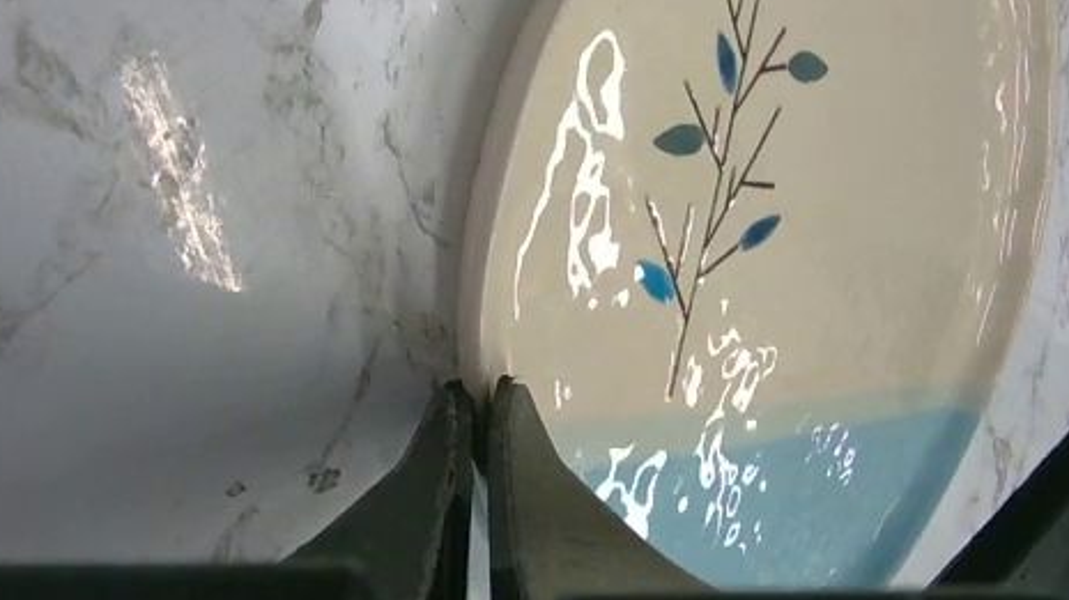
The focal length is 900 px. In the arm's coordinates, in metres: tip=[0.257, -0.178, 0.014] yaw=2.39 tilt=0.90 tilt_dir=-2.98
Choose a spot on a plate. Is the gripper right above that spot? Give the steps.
Plate: pixel (759, 201)
Spot straight below the gripper: (455, 395)
Offset right in the image ≈ 0.076 m
Offset up in the image ≈ 0.029 m
Image right, in the arm's axes = (cos(yaw), sin(yaw)) = (cos(2.39), sin(2.39)) = (-0.731, 0.683)
Image up, in the arm's axes = (-sin(yaw), cos(yaw)) = (-0.683, -0.731)
Move = offset right × image right + offset up × image up = 0.076 × (-0.731, 0.683) + 0.029 × (-0.683, -0.731) = (-0.075, 0.031) m
Target = tip + move = (0.257, -0.178) + (-0.075, 0.031) = (0.182, -0.147) m
Length of the move = √((-0.075)² + 0.031²) = 0.081 m
Lined up (within 0.02 m)? 0.081 ≥ 0.02, so no
